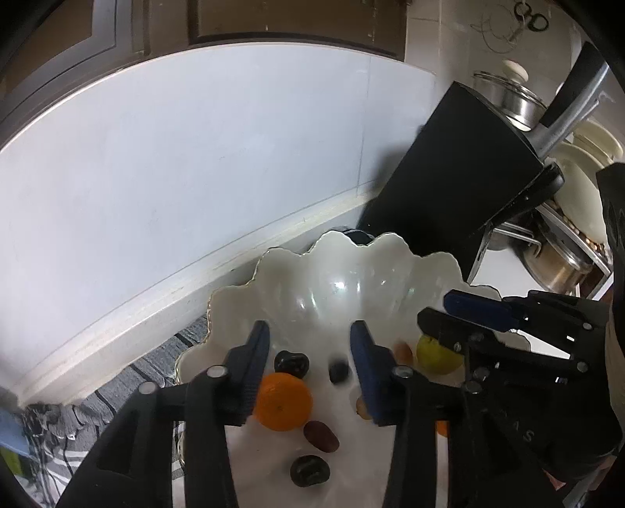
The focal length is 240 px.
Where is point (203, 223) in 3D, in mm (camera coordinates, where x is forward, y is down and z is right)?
(201, -38, -96)

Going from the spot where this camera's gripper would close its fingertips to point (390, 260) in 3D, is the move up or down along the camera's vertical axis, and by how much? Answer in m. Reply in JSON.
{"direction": "up", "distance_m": 0.040}

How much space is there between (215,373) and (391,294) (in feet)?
0.655

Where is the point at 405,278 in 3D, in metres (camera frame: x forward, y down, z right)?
(0.232, 0.013, 0.098)

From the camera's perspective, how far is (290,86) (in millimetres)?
166

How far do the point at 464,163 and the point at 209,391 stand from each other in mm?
235

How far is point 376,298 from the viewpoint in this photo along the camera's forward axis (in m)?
0.237

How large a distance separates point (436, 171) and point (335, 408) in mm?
233

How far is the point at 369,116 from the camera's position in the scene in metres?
0.247

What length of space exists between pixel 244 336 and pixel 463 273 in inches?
8.96

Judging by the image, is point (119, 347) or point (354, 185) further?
point (354, 185)

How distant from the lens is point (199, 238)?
207mm

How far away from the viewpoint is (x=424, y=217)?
0.230 m

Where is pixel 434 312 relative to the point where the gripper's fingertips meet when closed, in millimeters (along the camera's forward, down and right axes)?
(-1, -7, 76)

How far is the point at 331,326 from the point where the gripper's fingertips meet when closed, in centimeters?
10.3

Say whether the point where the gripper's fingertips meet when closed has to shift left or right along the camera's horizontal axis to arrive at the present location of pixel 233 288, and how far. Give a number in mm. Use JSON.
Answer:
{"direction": "left", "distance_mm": 61}

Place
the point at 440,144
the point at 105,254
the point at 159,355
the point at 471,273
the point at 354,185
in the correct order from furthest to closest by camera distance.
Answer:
the point at 354,185 > the point at 471,273 > the point at 159,355 > the point at 440,144 > the point at 105,254

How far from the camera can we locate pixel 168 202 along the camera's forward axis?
164 mm

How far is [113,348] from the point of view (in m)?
0.172

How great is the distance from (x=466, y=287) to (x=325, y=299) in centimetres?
14.4

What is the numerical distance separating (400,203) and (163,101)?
0.246 metres

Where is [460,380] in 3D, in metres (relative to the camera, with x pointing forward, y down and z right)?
(0.174, 0.108, 0.142)

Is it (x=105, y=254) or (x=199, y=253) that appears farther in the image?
(x=199, y=253)

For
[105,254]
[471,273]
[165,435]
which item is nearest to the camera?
[165,435]

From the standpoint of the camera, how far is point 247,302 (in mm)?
194

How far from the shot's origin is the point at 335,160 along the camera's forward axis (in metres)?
0.260
